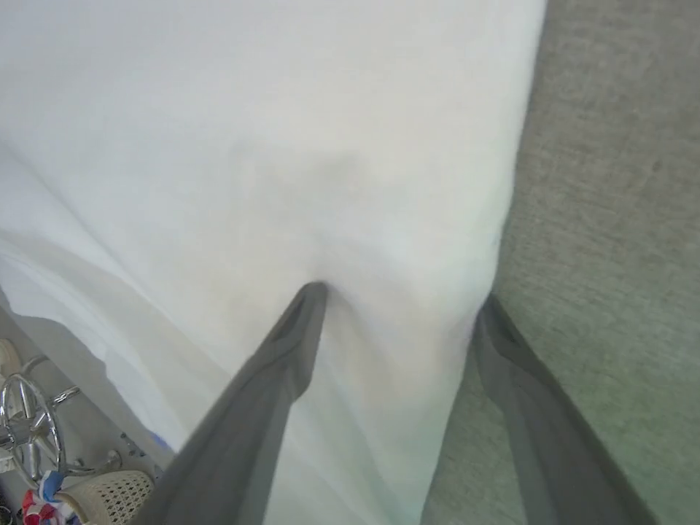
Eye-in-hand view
Work out whether the spot at pixel 476,316 or the white cloth seen at 244,146 is the more distant one. the white cloth seen at 244,146
For the spot at pixel 35,243 and the spot at pixel 335,456, which is farther from the camera? the spot at pixel 35,243
depth from camera for the spot at pixel 234,277
Give it in cm. A rough figure will do. about 14 cm
